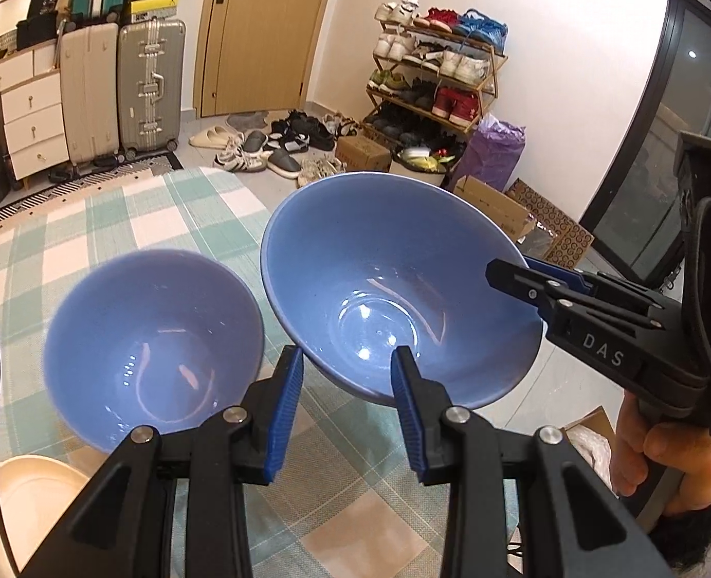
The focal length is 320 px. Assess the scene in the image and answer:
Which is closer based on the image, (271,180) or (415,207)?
(415,207)

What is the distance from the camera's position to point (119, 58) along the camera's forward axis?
105.5cm

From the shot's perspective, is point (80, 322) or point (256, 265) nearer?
point (80, 322)

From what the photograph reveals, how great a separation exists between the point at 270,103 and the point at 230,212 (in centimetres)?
275.6

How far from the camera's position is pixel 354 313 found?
9.27 inches

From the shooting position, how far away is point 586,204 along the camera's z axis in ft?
5.07

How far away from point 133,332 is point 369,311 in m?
0.24

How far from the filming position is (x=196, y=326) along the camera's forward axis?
297 mm

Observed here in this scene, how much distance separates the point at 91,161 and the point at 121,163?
0.25 meters

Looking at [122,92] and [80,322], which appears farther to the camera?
[122,92]

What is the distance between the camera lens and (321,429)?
0.31 meters

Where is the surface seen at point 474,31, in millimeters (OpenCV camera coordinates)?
(683, -1413, 1224)

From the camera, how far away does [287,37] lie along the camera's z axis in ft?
7.14

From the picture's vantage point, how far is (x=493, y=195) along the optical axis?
140.2 cm

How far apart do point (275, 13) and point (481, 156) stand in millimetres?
2230

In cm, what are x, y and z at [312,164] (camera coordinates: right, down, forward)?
(-25.8, -75.8, 181.0)

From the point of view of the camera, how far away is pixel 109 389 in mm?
222

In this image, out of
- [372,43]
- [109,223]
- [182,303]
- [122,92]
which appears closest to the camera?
[182,303]

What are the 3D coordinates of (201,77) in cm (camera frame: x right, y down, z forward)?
(-129.8, -178.1, 199.8)

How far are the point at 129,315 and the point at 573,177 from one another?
2155 mm

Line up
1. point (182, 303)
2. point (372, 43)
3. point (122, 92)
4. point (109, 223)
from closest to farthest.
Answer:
point (182, 303)
point (109, 223)
point (122, 92)
point (372, 43)

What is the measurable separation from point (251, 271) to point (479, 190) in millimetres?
1321

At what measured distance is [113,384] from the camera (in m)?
0.23
